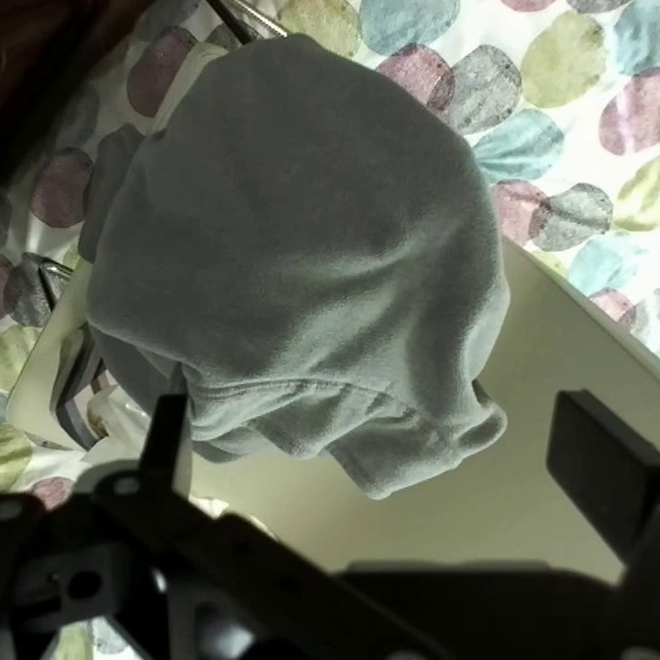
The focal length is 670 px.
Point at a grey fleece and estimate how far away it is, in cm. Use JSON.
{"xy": [299, 276], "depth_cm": 32.7}
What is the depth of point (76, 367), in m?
0.600
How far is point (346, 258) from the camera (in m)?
0.326
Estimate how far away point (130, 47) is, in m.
1.117
